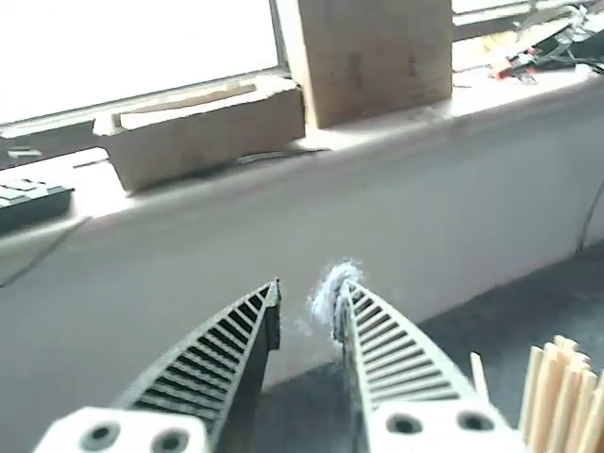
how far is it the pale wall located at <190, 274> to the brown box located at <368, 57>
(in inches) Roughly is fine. ~12 inches.
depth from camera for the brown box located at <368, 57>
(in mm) ~464 millimetres.
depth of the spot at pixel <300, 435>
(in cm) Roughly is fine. ~45 centimetres.
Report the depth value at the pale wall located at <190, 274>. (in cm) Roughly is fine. ~42 centimetres.
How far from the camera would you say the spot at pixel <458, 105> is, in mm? ~487 millimetres.
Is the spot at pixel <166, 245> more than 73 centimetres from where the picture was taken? No.
